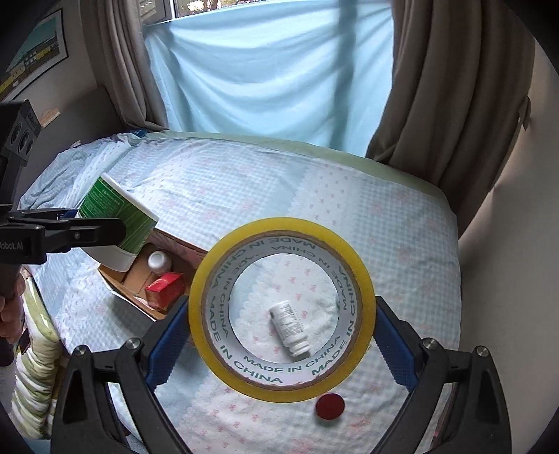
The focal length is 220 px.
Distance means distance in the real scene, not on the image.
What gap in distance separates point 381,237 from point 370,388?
0.36 metres

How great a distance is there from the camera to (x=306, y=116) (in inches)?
33.53

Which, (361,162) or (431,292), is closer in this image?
(431,292)

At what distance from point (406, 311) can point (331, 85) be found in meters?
0.84

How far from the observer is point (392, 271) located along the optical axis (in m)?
0.45

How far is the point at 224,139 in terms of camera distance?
806mm

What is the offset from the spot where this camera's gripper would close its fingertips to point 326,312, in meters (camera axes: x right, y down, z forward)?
(0.092, 0.113, 0.286)

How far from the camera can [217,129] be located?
1.09 metres

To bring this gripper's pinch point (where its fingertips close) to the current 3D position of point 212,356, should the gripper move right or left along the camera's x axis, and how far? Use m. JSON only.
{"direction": "left", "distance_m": 0.035}

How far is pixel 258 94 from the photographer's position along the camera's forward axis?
2.738 feet

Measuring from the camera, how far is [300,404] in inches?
12.24

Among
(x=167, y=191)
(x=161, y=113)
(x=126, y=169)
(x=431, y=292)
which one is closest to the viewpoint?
(x=431, y=292)

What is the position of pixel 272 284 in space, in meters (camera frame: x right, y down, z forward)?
(-0.017, 0.098, 0.457)

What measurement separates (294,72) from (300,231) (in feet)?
2.97

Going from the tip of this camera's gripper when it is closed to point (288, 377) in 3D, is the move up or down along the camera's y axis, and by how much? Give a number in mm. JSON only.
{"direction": "down", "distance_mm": 35}

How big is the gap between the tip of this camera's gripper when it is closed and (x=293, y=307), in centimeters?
31.7

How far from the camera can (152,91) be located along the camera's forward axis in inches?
33.79

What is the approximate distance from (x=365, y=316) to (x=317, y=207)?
488mm

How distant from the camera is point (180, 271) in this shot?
48.1 centimetres

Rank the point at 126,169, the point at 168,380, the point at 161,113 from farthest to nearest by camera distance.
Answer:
the point at 161,113
the point at 126,169
the point at 168,380

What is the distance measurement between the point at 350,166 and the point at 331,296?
0.43 metres

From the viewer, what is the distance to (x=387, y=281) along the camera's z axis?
43.3cm

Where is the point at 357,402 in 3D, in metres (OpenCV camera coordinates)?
(0.146, 0.308, 0.298)

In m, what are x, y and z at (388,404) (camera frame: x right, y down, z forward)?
(0.210, 0.321, 0.282)

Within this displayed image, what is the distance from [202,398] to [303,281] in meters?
0.34

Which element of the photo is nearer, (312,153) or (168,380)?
(168,380)

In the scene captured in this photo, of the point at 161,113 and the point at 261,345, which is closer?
the point at 261,345
